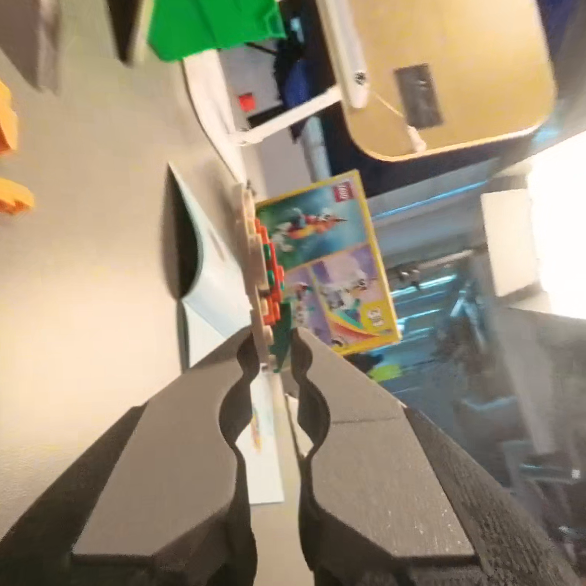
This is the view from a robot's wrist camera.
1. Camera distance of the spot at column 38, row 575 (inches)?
2.1 in
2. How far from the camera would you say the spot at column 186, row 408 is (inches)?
3.6 in
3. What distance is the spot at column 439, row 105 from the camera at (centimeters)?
48.9 cm
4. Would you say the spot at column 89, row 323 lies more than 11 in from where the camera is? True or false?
false
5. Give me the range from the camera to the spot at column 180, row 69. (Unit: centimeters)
42.7 cm
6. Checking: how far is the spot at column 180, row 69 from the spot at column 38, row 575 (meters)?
0.455 m
